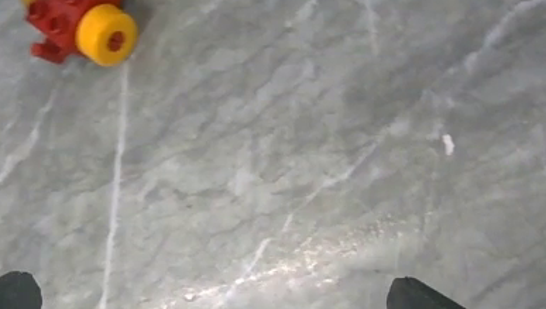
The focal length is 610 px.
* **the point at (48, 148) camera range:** 31.9 cm
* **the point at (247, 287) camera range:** 26.4 cm
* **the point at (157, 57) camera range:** 29.9 cm
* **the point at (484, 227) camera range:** 23.0 cm
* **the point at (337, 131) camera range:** 25.8 cm
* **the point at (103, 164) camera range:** 30.4 cm
